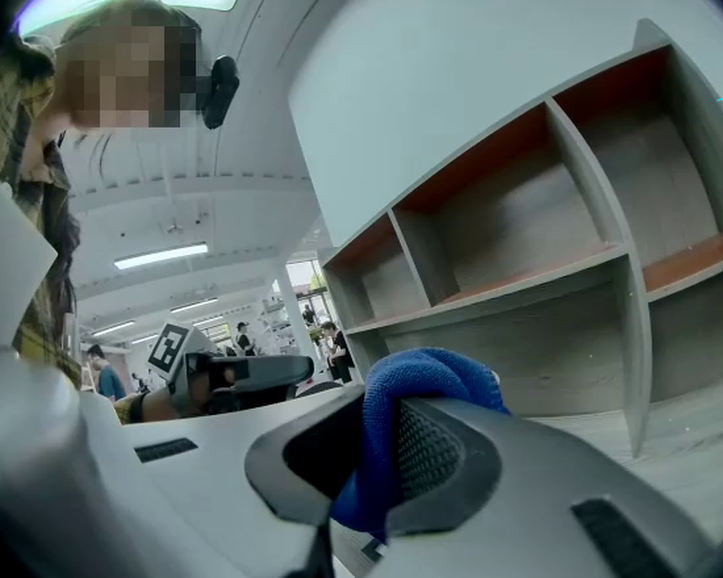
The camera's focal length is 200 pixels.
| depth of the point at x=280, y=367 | 180 millimeters |
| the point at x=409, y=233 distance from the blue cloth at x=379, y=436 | 338 millimeters |
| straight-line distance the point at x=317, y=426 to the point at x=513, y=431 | 70 millimeters |
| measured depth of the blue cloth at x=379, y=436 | 87 millimeters |
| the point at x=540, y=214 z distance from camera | 257 millimeters |
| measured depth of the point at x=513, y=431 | 46 millimeters |
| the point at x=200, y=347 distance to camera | 193 millimeters |
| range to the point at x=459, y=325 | 433 millimeters |
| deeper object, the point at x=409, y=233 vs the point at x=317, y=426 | The point at x=409, y=233 |
